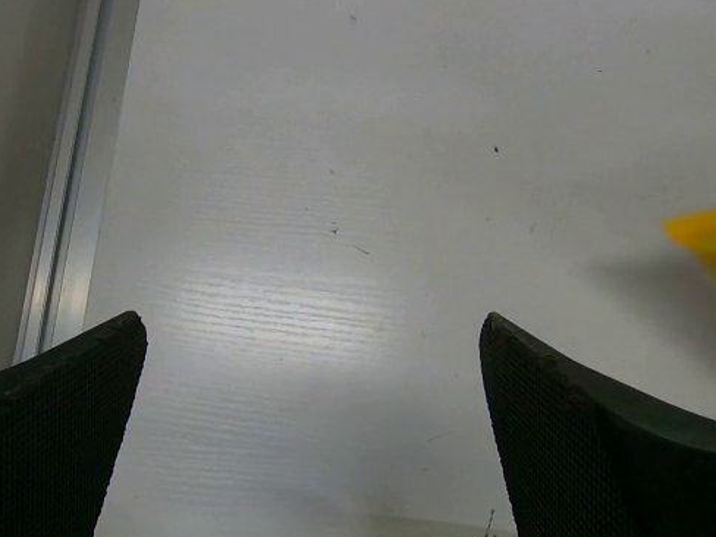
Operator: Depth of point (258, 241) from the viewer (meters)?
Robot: 0.374 meters
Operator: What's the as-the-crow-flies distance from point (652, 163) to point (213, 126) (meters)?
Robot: 0.302 meters
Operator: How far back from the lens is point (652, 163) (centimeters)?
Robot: 40.4 centimeters
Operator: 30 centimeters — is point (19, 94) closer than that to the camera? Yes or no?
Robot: No
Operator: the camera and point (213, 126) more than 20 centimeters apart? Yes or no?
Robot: Yes
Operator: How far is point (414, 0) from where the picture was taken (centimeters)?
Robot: 41.0 centimeters
